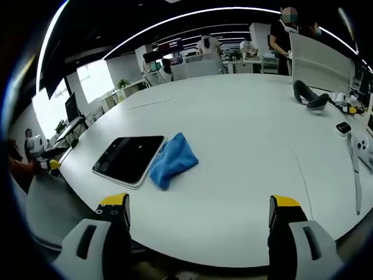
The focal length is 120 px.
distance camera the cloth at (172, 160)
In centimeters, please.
22.7
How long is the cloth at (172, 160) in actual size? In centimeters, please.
10.3
